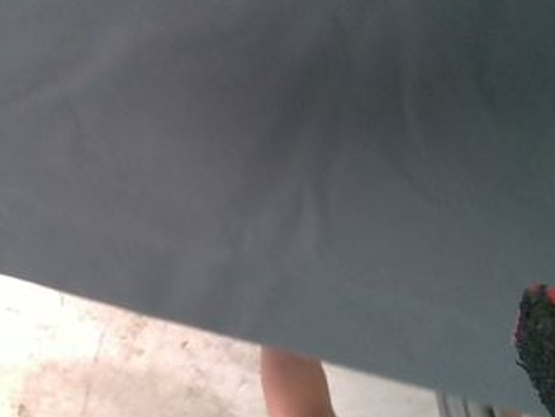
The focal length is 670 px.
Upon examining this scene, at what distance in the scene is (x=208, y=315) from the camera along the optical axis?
27.7cm

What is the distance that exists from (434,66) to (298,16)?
0.04 meters

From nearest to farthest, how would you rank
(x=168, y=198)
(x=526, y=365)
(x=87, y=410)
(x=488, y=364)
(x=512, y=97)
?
(x=526, y=365)
(x=512, y=97)
(x=168, y=198)
(x=488, y=364)
(x=87, y=410)

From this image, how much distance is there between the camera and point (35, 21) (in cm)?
18.6

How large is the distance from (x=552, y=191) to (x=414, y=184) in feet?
0.15

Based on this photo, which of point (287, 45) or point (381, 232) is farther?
point (381, 232)

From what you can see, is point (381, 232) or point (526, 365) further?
point (381, 232)

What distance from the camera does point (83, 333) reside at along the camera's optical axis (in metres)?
1.78

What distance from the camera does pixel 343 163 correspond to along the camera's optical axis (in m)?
0.23

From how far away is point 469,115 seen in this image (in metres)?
0.21

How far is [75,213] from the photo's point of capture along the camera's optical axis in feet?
0.78

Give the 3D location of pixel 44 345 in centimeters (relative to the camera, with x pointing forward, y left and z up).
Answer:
(181.8, 65.0, -38.2)

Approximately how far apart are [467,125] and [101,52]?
0.378 feet

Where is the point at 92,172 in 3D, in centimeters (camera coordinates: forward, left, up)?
(22.5, 6.4, 1.2)

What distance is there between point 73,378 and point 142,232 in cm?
183.2

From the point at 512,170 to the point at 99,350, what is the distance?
175.2 centimetres

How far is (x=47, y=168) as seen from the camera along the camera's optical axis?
223mm

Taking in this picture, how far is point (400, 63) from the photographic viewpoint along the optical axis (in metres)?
0.20

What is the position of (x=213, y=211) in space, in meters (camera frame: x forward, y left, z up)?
(0.239, 0.023, -0.001)

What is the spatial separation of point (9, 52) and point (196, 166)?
7.1 centimetres

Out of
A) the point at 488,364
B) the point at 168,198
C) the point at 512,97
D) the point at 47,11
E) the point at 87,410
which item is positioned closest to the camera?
the point at 47,11

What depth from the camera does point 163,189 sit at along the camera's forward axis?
0.758ft

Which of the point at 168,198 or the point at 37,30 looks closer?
the point at 37,30
